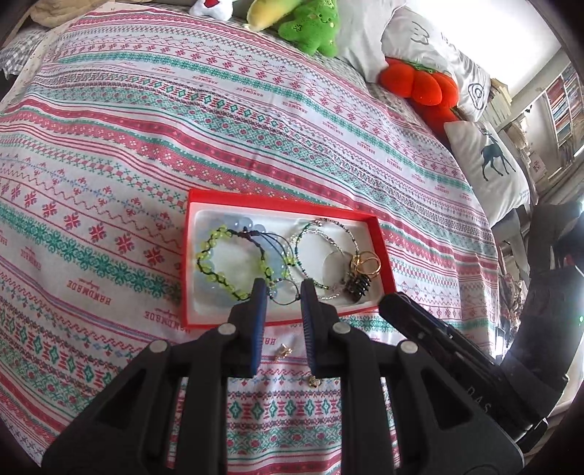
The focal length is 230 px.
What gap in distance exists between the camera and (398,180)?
364mm

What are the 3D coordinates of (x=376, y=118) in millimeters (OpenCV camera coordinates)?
(183, -216, 369)

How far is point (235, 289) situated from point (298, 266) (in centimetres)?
5.9

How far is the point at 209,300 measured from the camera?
0.132 meters

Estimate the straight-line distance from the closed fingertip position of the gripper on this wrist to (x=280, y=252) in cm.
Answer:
4.1

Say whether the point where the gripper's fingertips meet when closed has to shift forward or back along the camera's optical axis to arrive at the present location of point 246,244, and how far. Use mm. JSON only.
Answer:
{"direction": "forward", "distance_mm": 31}

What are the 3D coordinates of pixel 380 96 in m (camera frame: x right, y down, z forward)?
(0.310, -0.425, 0.573)

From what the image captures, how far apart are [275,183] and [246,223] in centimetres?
9.2

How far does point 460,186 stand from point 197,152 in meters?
0.509

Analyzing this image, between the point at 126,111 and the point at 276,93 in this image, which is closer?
the point at 126,111

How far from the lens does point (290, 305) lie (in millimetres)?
160

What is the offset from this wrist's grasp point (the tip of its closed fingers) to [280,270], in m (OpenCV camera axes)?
(-0.001, -0.005, 0.032)

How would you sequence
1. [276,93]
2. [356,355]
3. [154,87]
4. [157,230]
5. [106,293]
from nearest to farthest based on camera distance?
[356,355] < [106,293] < [157,230] < [154,87] < [276,93]

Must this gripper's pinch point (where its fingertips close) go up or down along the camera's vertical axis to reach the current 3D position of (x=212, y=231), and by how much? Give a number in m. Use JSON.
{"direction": "up", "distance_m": 0.034}

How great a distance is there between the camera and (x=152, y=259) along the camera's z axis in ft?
0.518

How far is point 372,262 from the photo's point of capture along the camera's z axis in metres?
0.192

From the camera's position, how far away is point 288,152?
250 mm

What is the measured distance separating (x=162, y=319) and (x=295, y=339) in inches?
4.44

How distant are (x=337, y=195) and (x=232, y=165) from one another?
129 mm

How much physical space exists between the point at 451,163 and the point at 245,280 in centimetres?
49.8

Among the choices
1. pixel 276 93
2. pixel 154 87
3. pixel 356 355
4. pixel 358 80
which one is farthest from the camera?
pixel 358 80

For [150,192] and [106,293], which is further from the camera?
[150,192]

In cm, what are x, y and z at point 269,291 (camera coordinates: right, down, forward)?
(-0.9, 4.2, 15.1)

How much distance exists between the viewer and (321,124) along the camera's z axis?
314 millimetres

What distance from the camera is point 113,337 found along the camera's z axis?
11.7 centimetres

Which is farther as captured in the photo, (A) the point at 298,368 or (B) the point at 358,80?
(B) the point at 358,80

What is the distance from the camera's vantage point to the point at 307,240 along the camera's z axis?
0.620ft
